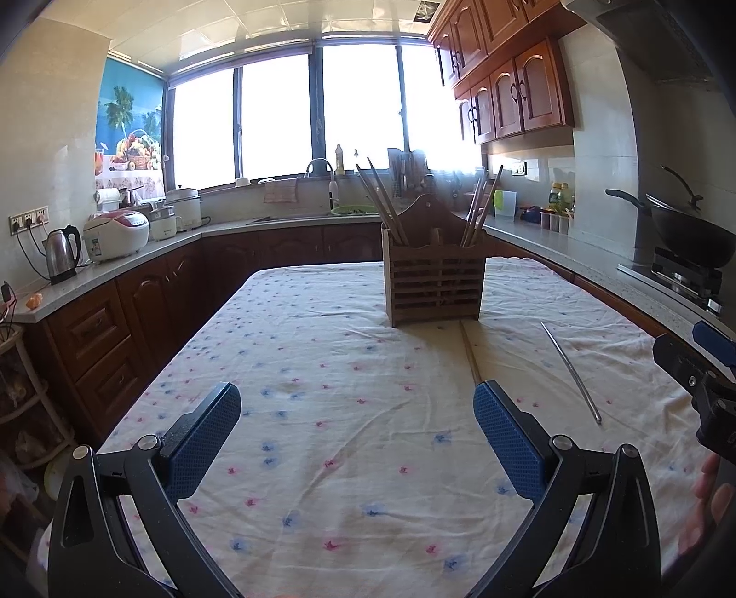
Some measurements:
(1) Could you check if the surface at column 521, row 155 is closer to the camera than 3 m?
[A] Yes
[B] No
Solution: [A]
(2) Could you check if the surface at column 387, row 330 is closer to the camera than 0.3 m?
[A] No
[B] Yes
Solution: [A]
(3) Could you check if the surface at column 431, row 203 is closer to the camera than 0.3 m?
[A] No
[B] Yes
Solution: [A]
(4) Could you check if the surface at column 352, row 83 is closer to the camera than 0.8 m?
[A] No
[B] Yes
Solution: [A]
(5) Could you check if the surface at column 443, row 65 is closer to the camera than 0.7 m?
[A] Yes
[B] No
Solution: [B]
(6) Could you check if the surface at column 381, row 92 is closer to the camera than 4 m?
[A] Yes
[B] No
Solution: [A]
(7) What depth does the camera see the surface at column 439, row 296 at?
[A] 0.40 m
[B] 0.21 m
Solution: [A]
